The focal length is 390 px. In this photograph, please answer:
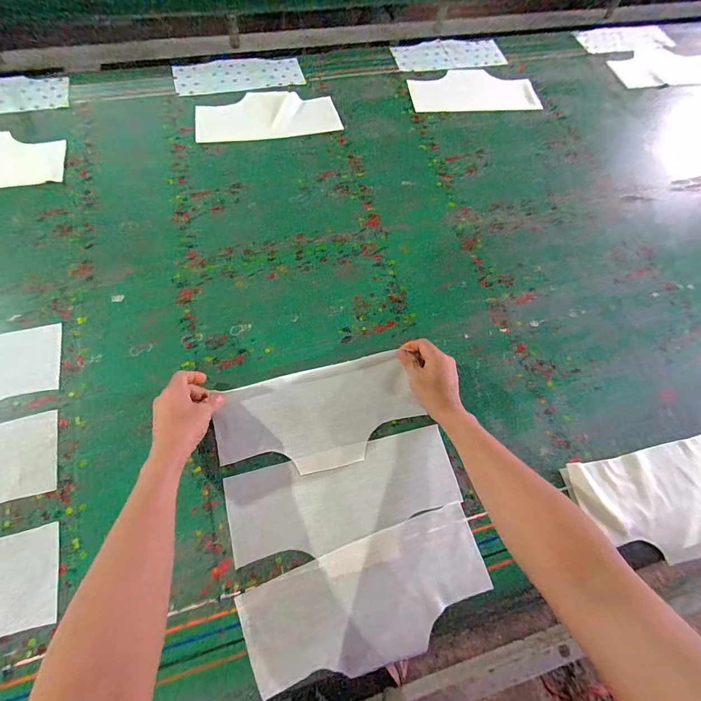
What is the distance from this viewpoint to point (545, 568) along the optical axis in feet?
1.237

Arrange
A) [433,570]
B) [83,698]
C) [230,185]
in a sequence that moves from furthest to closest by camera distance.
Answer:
[230,185]
[433,570]
[83,698]

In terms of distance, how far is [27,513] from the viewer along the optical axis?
498 millimetres

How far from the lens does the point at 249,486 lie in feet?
1.721

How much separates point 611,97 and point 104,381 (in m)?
1.339

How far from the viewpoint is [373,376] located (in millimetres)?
582

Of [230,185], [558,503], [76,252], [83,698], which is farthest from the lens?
[230,185]

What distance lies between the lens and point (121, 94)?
0.846 metres

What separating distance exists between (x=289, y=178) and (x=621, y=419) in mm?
725

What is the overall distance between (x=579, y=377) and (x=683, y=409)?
6.64 inches

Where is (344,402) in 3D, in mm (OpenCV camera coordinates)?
(-10, 77, 571)

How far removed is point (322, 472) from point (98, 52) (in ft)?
3.673

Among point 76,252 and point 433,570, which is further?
point 76,252

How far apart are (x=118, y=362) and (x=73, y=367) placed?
0.210 ft

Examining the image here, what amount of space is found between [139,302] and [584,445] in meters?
0.735

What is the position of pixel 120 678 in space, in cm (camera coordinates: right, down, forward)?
(-18.2, 26.1, 30.6)

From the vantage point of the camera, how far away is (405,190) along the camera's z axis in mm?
774

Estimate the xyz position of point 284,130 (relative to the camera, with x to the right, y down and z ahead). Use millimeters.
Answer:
(-143, -474, 830)

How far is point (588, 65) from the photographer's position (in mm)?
1043

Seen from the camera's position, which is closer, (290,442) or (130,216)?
(290,442)

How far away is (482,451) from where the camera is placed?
0.477m

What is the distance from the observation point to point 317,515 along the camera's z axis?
1.700 feet
